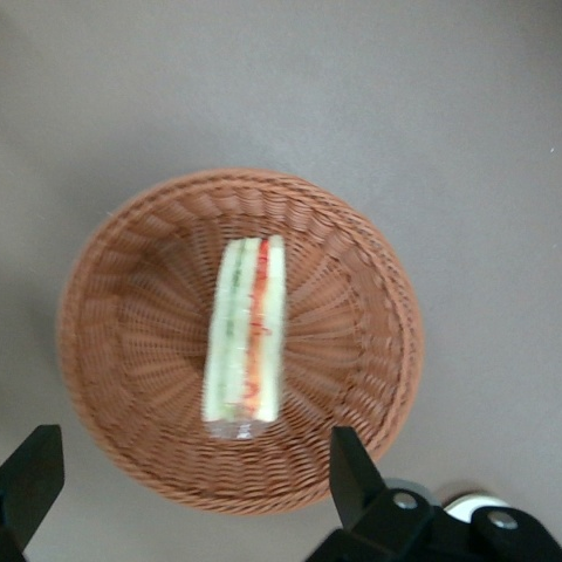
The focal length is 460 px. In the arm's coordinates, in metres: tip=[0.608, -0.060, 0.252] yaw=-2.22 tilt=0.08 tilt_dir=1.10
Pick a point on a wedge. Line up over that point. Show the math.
Wedge: pixel (247, 340)
Where the gripper would land: (233, 320)
Offset right in the picture ~ 0.010 m
Offset up in the picture ~ -0.011 m
Picture right, in the arm's axes = (cos(yaw), sin(yaw)) = (cos(-2.22), sin(-2.22)) = (-0.605, -0.797)
Picture up, in the arm's axes = (-sin(yaw), cos(yaw)) = (0.797, -0.605)
Move = offset right * picture right + offset up * picture up = 0.010 * (-0.605, -0.797) + (-0.011) * (0.797, -0.605) = (-0.015, -0.001) m
Goal = tip + move = (0.608, -0.060) + (-0.015, -0.001) = (0.593, -0.061) m
Distance to move = sqrt((-0.015)**2 + (-0.001)**2) = 0.015 m
Lined up before moving (within 0.02 m)? 0.015 < 0.02, so yes
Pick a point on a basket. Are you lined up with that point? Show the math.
Basket: pixel (125, 353)
Where the gripper would land: (233, 320)
Offset right in the picture ~ -0.105 m
Offset up in the picture ~ -0.051 m
Picture right, in the arm's axes = (cos(yaw), sin(yaw)) = (cos(-2.22), sin(-2.22)) = (-0.605, -0.797)
Picture up, in the arm's axes = (-sin(yaw), cos(yaw)) = (0.797, -0.605)
Move = offset right * picture right + offset up * picture up = -0.105 * (-0.605, -0.797) + (-0.051) * (0.797, -0.605) = (0.023, 0.115) m
Goal = tip + move = (0.608, -0.060) + (0.023, 0.115) = (0.631, 0.055) m
Distance to move = sqrt(0.023**2 + 0.115**2) = 0.117 m
Lined up (within 0.02 m)? 0.117 >= 0.02, so no
